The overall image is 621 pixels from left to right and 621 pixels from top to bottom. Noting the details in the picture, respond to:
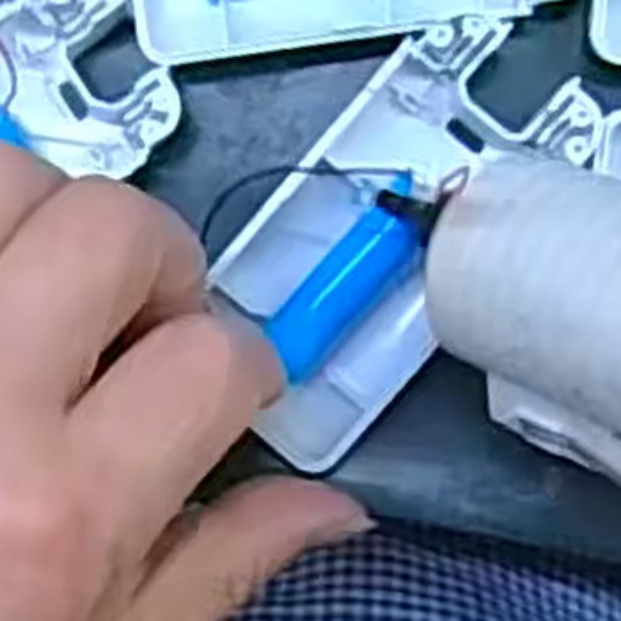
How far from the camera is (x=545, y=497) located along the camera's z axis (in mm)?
294

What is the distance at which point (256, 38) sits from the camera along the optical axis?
11.23 inches

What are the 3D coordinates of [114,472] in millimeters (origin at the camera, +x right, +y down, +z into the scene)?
(-31, 26, 218)

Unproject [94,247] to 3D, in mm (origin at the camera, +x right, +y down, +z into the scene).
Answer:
(-36, -11, 225)

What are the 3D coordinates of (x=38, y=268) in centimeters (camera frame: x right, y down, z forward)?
(-4.5, -0.7, 22.4)

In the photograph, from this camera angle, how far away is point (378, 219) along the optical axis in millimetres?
280

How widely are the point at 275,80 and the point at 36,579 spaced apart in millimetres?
129

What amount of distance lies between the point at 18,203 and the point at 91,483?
5.0 centimetres

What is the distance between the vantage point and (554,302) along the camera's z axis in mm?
225

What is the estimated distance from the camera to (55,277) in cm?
22.4

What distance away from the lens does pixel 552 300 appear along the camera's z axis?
0.225 metres

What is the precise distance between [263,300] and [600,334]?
3.42 inches

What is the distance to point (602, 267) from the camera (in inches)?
8.66

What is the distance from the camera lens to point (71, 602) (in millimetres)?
219

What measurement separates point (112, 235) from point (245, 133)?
0.254 feet

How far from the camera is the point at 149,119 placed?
0.933 ft
